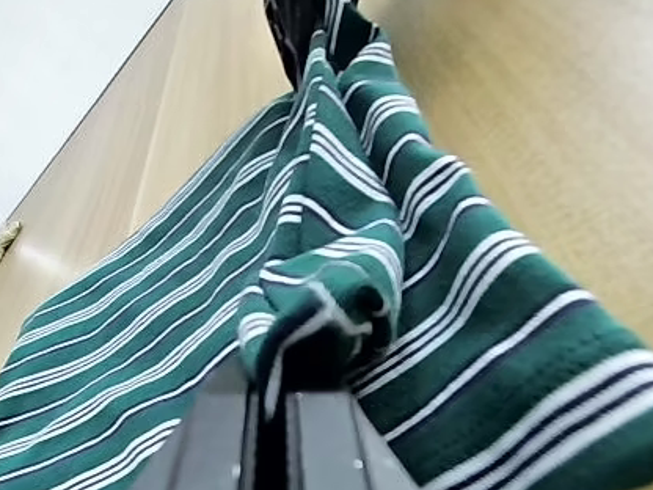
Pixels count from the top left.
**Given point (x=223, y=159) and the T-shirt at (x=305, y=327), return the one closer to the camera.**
The T-shirt at (x=305, y=327) is the nearer one.

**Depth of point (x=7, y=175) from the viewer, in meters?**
That's 0.852 m.

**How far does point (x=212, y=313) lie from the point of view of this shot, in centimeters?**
14.8 cm or so.

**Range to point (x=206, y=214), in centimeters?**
Looks like 23.3 cm.

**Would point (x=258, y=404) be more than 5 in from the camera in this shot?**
No

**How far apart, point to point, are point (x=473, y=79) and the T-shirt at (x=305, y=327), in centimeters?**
Approximately 12.3 cm.

